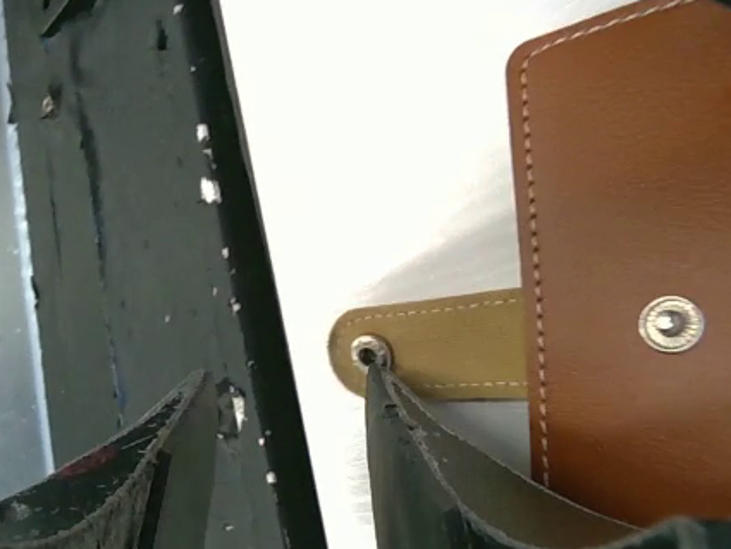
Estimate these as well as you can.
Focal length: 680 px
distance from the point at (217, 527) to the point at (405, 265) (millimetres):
96
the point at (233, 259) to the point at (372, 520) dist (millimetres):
81
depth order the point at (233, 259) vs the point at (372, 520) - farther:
point at (233, 259)
